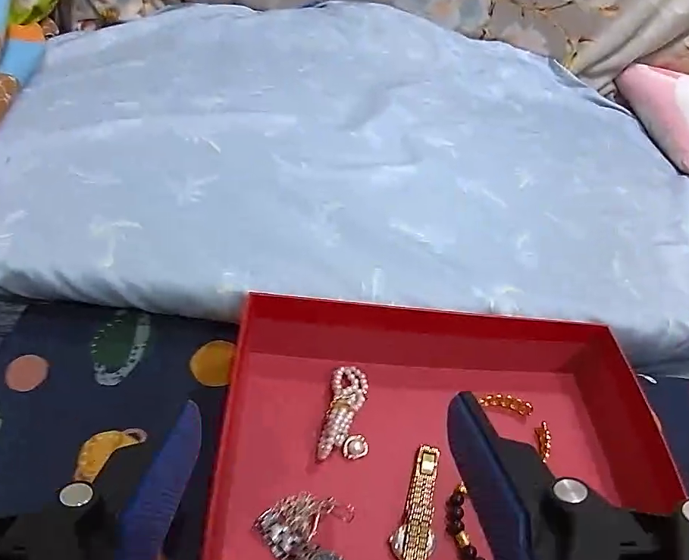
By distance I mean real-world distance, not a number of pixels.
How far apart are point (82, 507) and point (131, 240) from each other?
246 mm

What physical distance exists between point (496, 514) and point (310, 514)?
0.150 m

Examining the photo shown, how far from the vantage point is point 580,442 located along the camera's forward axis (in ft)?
0.866

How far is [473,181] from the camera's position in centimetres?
43.8

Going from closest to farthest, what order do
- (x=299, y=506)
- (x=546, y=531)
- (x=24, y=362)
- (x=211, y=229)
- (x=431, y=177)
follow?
1. (x=546, y=531)
2. (x=299, y=506)
3. (x=24, y=362)
4. (x=211, y=229)
5. (x=431, y=177)

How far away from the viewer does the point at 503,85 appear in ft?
2.534

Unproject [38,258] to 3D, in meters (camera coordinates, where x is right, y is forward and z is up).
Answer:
(-0.198, 0.256, 0.014)

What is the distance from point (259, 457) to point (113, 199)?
214 millimetres

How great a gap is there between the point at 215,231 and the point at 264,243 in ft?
0.116

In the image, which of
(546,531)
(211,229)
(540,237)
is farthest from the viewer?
(540,237)

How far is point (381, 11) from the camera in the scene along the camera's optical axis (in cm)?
85.7

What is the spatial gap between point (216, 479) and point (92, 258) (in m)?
0.173

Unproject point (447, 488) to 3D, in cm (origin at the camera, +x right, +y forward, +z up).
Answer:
(5.7, 23.1, -11.3)

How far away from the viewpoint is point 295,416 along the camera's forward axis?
252 millimetres

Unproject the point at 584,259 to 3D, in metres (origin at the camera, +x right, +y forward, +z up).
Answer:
(0.211, 0.371, 0.018)

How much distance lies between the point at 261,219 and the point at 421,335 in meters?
0.139

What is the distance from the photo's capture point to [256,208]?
0.334 meters

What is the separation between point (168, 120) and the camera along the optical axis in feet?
1.385

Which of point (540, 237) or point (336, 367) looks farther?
point (540, 237)

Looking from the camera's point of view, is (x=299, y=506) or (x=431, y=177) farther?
(x=431, y=177)

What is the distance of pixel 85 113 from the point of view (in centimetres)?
41.4

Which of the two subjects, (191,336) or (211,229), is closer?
(191,336)

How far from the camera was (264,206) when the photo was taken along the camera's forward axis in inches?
13.31
